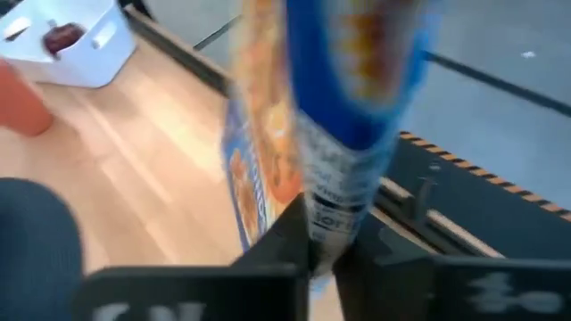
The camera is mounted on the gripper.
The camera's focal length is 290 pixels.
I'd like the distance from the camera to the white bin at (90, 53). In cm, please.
44.8 cm, roughly.
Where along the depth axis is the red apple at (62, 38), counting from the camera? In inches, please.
17.1 in.
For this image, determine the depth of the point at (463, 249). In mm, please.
Somewhere near 271 mm.
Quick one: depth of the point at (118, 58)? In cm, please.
About 49.7 cm from the camera.
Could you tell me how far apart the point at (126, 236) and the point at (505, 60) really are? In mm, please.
Estimated: 1969 mm.
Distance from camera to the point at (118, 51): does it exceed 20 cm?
Yes.
